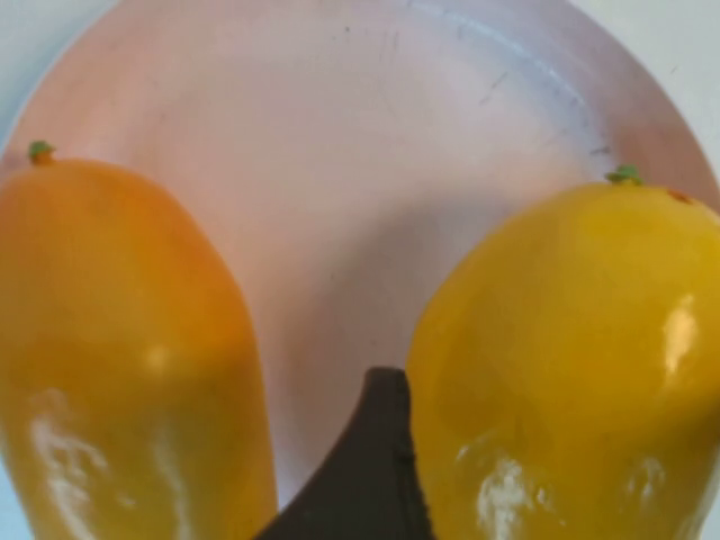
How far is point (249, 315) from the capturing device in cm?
17.5

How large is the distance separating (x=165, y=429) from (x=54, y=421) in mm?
22

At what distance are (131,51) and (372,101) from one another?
0.061 meters

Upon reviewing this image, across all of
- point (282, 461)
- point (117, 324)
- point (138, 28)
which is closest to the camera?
point (117, 324)

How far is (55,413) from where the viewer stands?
137 mm

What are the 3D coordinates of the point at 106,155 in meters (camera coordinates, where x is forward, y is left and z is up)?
(0.182, 0.066, 0.033)

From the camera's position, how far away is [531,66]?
157 mm

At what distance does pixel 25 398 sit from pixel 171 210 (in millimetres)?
53

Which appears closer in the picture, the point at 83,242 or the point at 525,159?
the point at 83,242

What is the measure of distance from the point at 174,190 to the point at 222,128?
0.85 inches

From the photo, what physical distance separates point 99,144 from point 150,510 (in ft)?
0.315

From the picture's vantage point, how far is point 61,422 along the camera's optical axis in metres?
0.137

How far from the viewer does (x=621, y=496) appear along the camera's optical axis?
11.0 centimetres

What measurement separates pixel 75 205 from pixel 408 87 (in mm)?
82

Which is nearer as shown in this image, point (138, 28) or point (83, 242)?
point (83, 242)

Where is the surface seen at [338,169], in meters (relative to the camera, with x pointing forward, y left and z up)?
(0.175, 0.005, 0.028)

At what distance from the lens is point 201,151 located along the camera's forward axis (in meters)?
0.179

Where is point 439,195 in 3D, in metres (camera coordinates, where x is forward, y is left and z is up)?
(0.171, -0.021, 0.021)

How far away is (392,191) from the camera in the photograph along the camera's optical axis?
6.82 inches

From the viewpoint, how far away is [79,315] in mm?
138

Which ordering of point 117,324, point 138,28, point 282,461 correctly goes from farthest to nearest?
1. point 282,461
2. point 138,28
3. point 117,324

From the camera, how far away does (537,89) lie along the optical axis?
15.9 centimetres

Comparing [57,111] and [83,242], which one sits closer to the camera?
[83,242]
